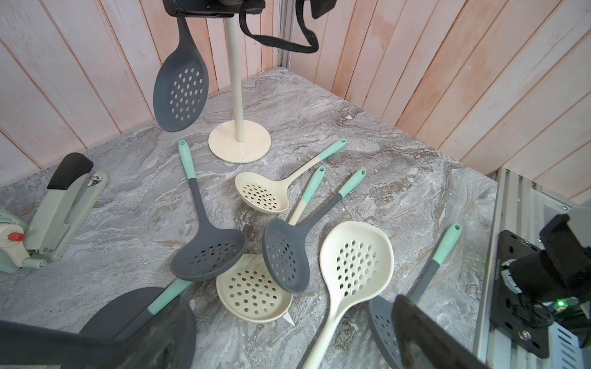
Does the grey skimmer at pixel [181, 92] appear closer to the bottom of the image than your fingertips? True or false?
False.
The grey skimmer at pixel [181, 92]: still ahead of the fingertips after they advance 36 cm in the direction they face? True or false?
False
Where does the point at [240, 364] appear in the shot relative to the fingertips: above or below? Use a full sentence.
In the shot, the point at [240, 364] is below the fingertips.
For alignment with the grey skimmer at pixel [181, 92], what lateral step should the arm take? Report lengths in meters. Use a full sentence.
With respect to the gripper tips, the lateral displacement of the grey skimmer at pixel [181, 92] is 0.138 m to the left.
